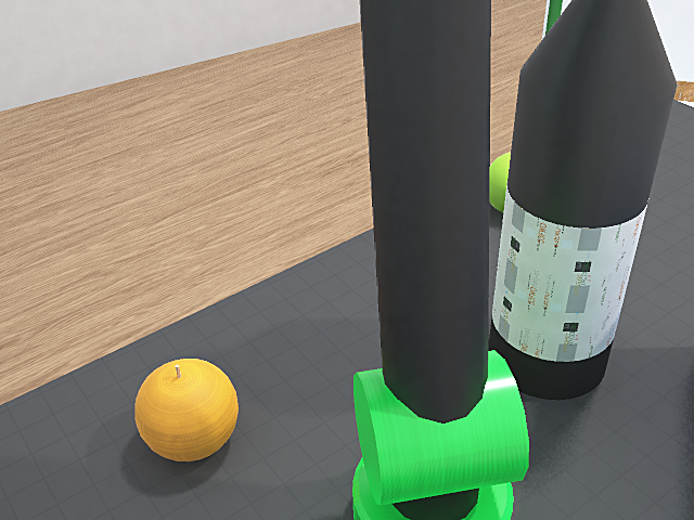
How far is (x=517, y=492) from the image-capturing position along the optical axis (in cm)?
52.3

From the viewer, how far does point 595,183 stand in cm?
46.7

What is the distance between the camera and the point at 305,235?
2260 mm

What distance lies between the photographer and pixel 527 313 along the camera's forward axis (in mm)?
544

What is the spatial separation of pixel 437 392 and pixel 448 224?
93 mm

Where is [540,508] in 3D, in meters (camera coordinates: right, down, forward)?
(0.124, 0.159, 0.513)

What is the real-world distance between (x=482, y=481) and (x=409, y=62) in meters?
0.23

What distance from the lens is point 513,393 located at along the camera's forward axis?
0.43 m

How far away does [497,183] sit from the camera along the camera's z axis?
2.406ft

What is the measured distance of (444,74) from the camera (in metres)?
0.34

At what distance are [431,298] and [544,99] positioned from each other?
147mm

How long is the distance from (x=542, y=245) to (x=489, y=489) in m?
0.15

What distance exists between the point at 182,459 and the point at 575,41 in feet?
1.16

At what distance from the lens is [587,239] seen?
0.49 meters

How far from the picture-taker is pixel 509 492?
19.05 inches

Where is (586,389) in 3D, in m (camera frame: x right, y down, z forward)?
(0.173, 0.094, 0.584)

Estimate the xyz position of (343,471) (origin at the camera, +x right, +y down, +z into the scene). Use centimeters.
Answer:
(-0.3, 14.4, 53.8)

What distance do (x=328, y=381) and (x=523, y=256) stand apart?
0.18 m
